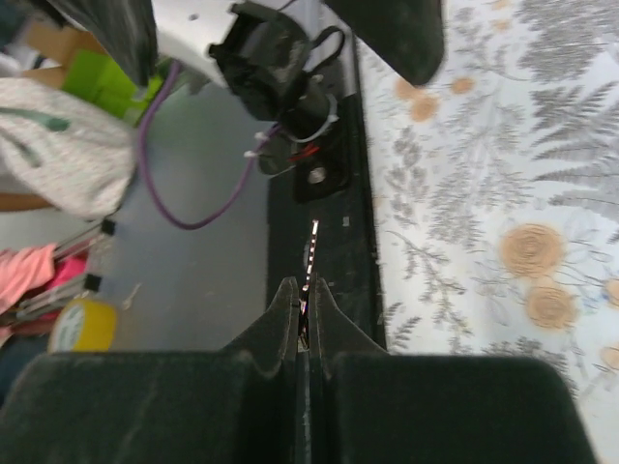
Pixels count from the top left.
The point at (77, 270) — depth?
725 mm
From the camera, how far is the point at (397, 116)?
384 mm
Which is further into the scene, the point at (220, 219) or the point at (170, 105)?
The point at (170, 105)
